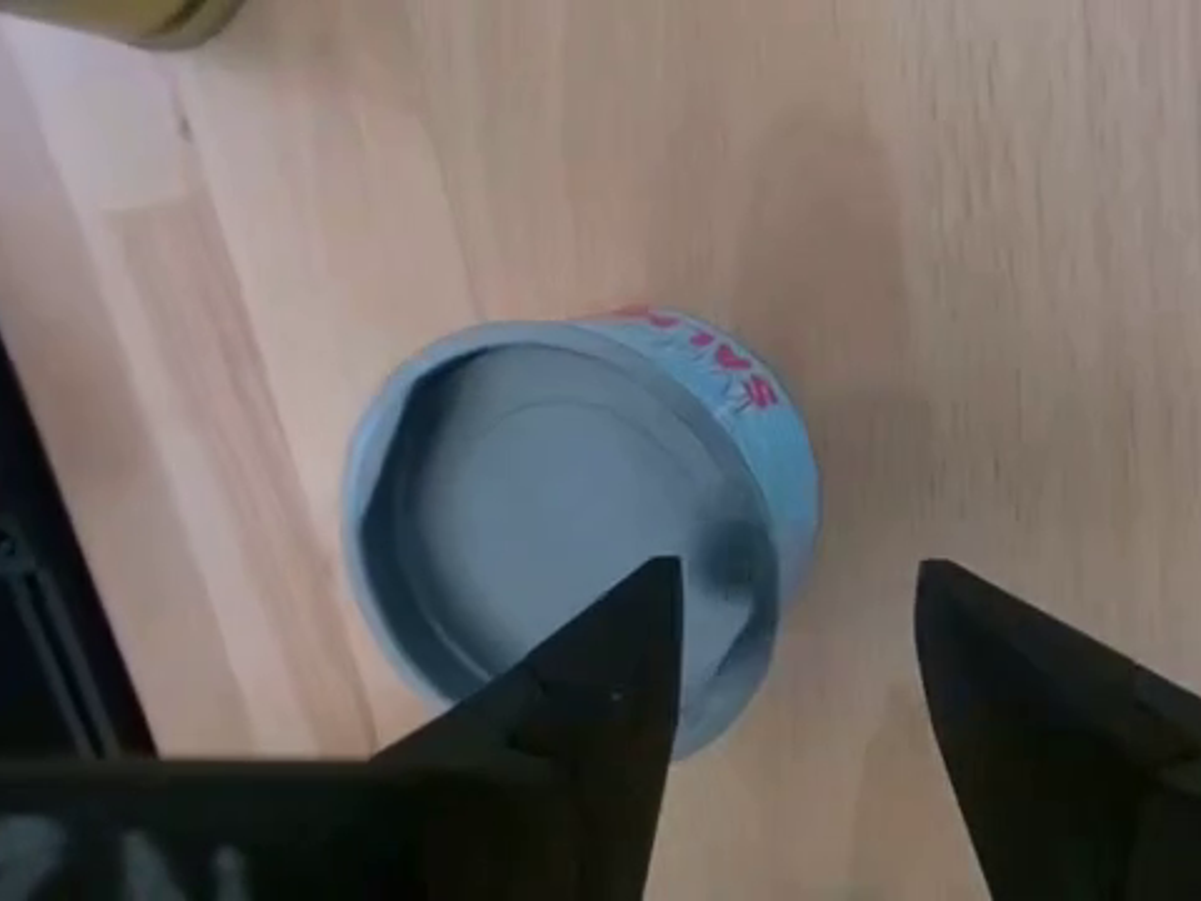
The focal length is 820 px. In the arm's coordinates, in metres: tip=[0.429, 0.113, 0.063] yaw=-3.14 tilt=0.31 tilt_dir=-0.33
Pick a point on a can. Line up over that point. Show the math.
Can: pixel (586, 446)
Where the gripper would land: (803, 588)
Offset right in the picture ≈ -0.031 m
Offset up in the picture ≈ 0.017 m
Picture right, in the arm's axes = (cos(yaw), sin(yaw)) = (cos(-3.14), sin(-3.14)) = (-1.000, -0.002)
Picture up, in the arm's axes = (-sin(yaw), cos(yaw)) = (0.002, -1.000)
Move = offset right × picture right + offset up × picture up = -0.031 × (-1.000, -0.002) + 0.017 × (0.002, -1.000) = (0.031, -0.017) m
Target = tip + move = (0.429, 0.113) + (0.031, -0.017) = (0.460, 0.096) m
Distance to move = √(0.031² + (-0.017)²) = 0.035 m
Already lined up (within 0.02 m)? 0.035 ≥ 0.02, so no
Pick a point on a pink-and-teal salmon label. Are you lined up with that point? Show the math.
Pink-and-teal salmon label: pixel (681, 341)
Where the gripper would land: (803, 588)
Offset right in the picture ≈ -0.020 m
Offset up in the picture ≈ 0.031 m
Picture right, in the arm's axes = (cos(yaw), sin(yaw)) = (cos(-3.14), sin(-3.14)) = (-1.000, -0.002)
Picture up, in the arm's axes = (-sin(yaw), cos(yaw)) = (0.002, -1.000)
Move = offset right × picture right + offset up × picture up = -0.020 × (-1.000, -0.002) + 0.031 × (0.002, -1.000) = (0.020, -0.031) m
Target = tip + move = (0.429, 0.113) + (0.020, -0.031) = (0.449, 0.082) m
Distance to move = √(0.020² + (-0.031)²) = 0.037 m
Lined up (within 0.02 m)? 0.037 ≥ 0.02, so no
